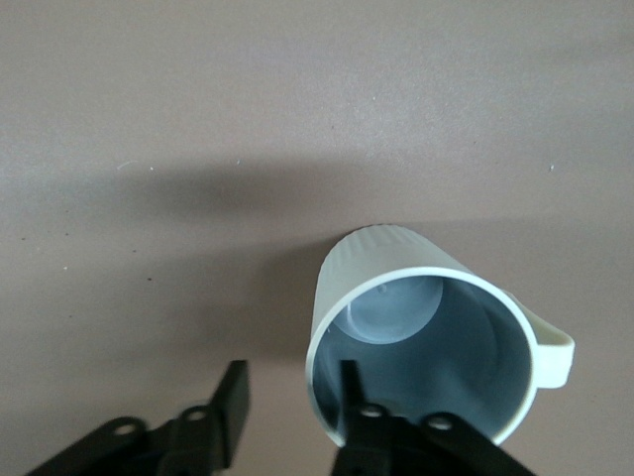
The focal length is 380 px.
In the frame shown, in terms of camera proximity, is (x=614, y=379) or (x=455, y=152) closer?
(x=455, y=152)

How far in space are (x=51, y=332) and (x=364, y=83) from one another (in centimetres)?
24.3

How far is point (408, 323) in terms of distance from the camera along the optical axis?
221mm

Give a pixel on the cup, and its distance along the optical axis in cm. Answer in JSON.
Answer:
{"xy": [380, 259], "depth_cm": 15.1}

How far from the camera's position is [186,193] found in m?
0.22

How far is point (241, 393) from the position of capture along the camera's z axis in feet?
0.48

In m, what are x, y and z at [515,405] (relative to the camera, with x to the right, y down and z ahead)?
(0.068, 0.057, 0.132)

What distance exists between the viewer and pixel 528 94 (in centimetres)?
20.5

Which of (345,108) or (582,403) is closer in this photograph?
(345,108)

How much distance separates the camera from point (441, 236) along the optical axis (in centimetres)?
22.4

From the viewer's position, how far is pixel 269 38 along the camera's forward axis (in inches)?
7.85

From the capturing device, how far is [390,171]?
8.46 inches

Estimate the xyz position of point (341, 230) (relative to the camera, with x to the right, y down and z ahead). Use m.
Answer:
(0.013, -0.005, 0.223)

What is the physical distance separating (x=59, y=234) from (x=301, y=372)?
169 millimetres

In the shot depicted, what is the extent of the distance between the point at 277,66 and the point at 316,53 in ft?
0.07

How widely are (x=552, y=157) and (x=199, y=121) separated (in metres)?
0.20

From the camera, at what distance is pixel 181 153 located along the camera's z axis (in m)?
0.21

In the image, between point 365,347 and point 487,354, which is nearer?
point 487,354
